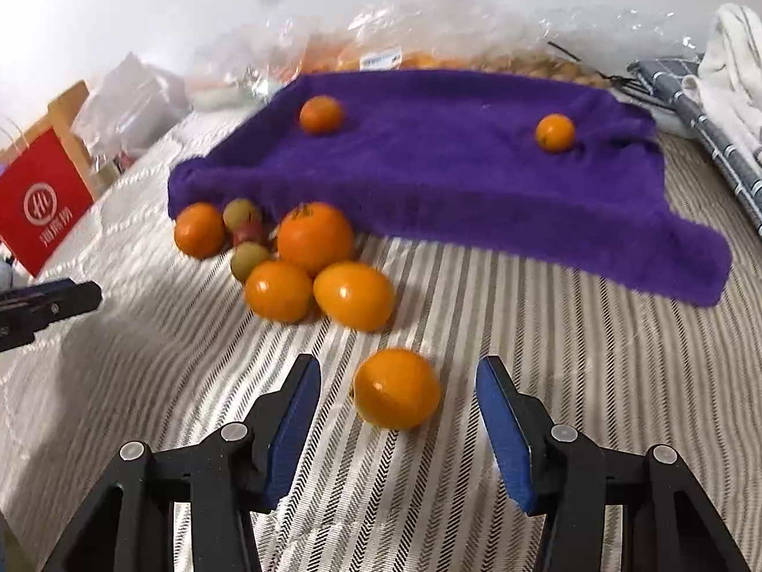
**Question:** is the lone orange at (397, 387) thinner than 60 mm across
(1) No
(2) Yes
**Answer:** 2

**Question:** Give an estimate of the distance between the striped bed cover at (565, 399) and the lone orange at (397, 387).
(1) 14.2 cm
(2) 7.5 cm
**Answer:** 2

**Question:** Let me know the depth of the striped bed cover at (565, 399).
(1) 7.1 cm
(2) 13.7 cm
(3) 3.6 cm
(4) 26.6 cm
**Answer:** 2

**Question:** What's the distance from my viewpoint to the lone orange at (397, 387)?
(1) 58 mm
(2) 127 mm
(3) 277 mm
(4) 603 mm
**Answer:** 2

